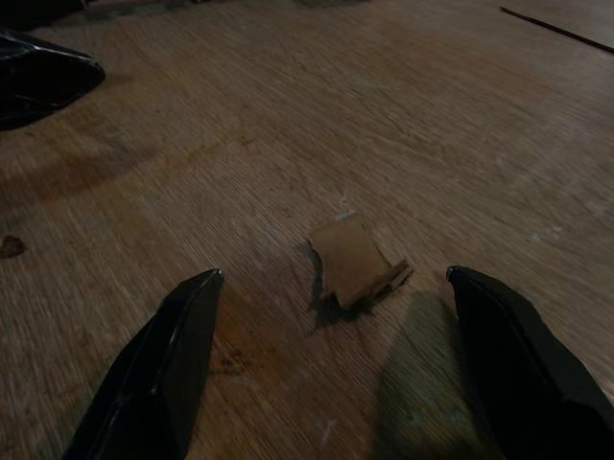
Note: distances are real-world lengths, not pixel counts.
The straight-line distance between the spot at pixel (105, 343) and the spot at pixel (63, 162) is 9.0 cm.
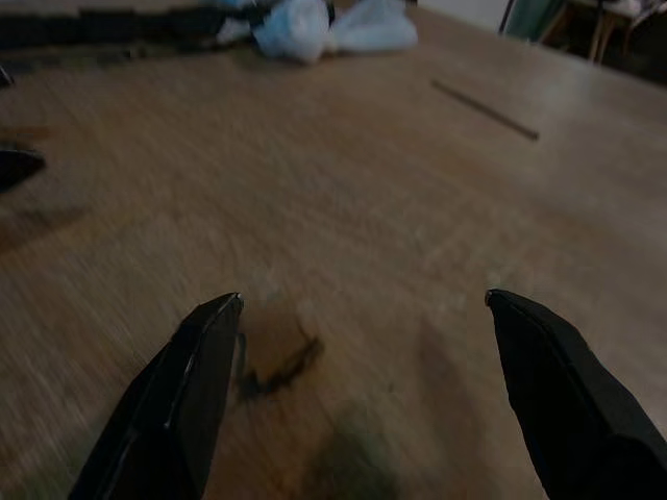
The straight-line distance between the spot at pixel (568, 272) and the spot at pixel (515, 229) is 2.9 cm.
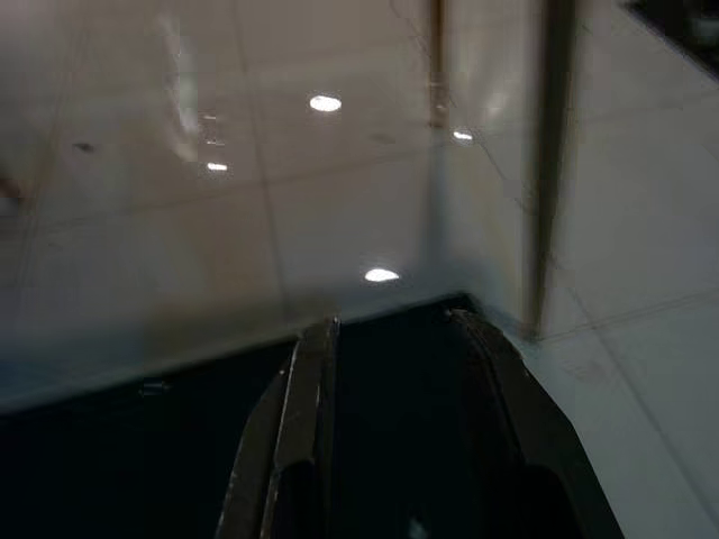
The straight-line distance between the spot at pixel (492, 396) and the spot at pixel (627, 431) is 85.7 cm.
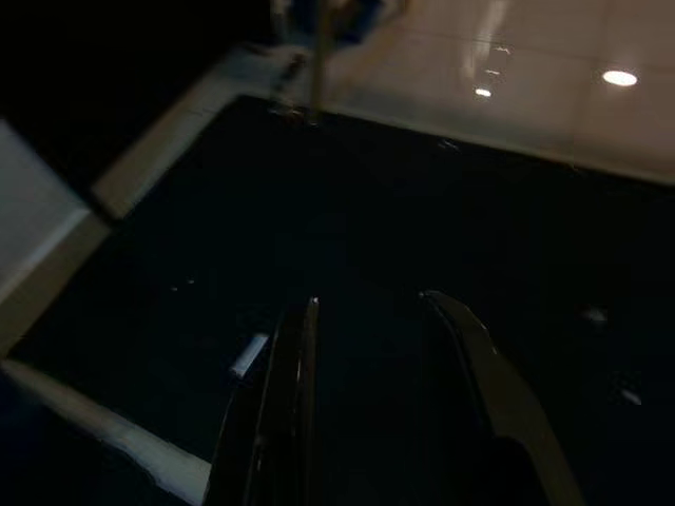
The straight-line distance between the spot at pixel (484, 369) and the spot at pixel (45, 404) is 101.4 cm.
